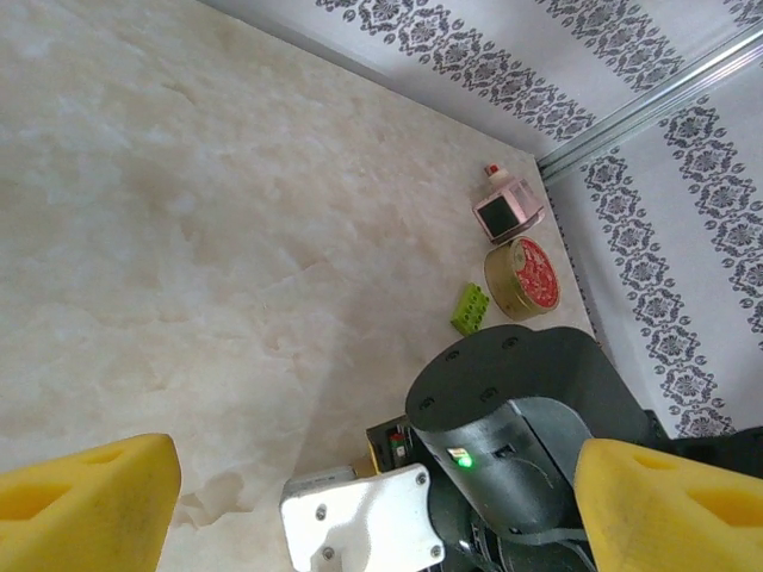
> How big is the sideways gap from the hand to the small lime green brick, and which way?
[a] 99 millimetres left
[b] 99 millimetres right
[b]
> fingertips to the small lime green brick, forward component along the tool axis only?
[a] 596 millimetres
[b] 371 millimetres
[b]
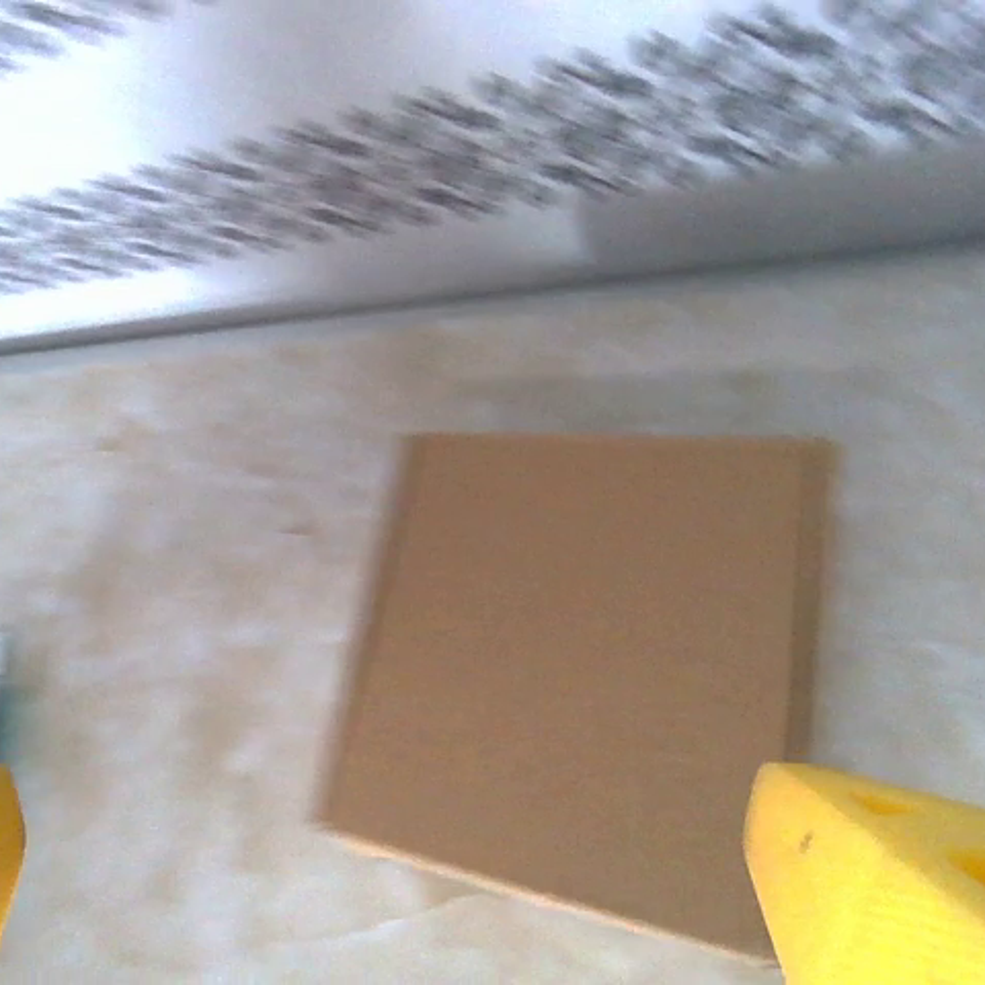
> How big is the sideways gap from the hand to the brown cardboard box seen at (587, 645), and which way?
[a] 67 millimetres right
[b] 67 millimetres left
[a]
> fingertips to the brown cardboard box, forward component along the tool axis only?
[a] 145 millimetres
[b] 32 millimetres
[c] 310 millimetres
[d] 68 millimetres
[a]
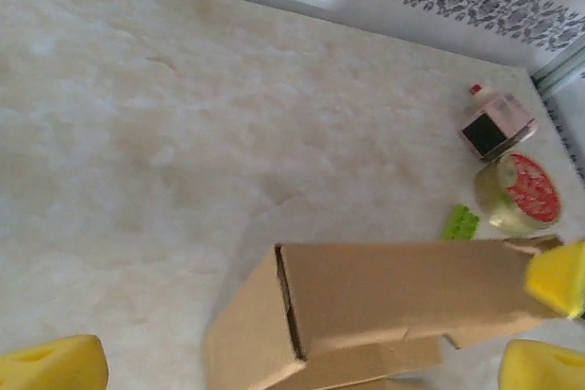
> How big is the sideways gap from the hand to the red-lidded tin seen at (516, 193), and which way?
[a] 241 millimetres left
[b] 241 millimetres right
[b]
> fingertips to the red-lidded tin, forward component along the tool axis only?
[a] 786 millimetres
[b] 530 millimetres
[c] 241 millimetres
[d] 358 millimetres
[d]
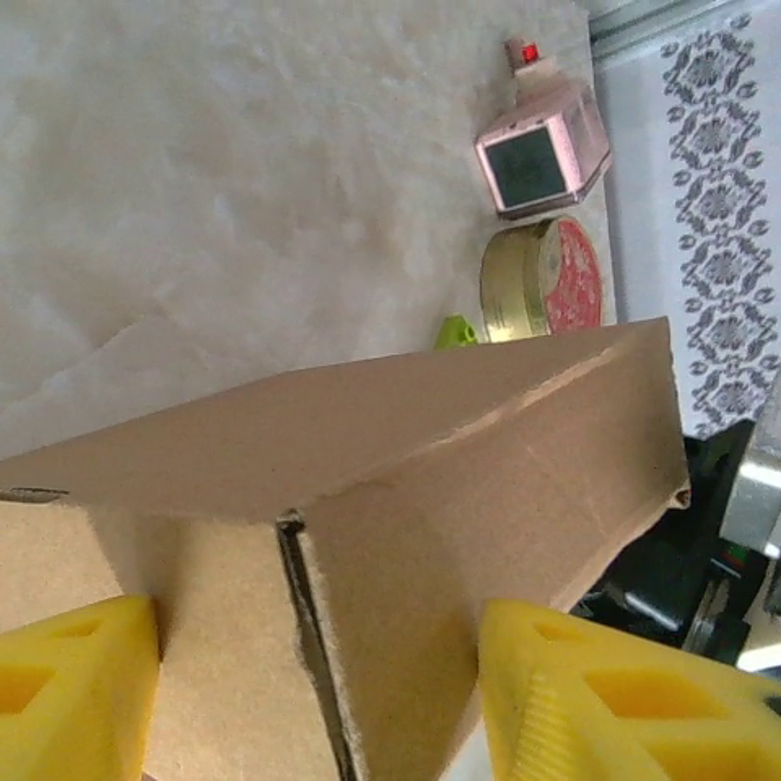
> How big is the sideways gap from the hand to the round tin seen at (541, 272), and which way?
[a] 132 millimetres left
[b] 132 millimetres right
[b]
> fingertips to the round tin, forward component along the tool axis only?
[a] 300 millimetres
[b] 517 millimetres
[a]
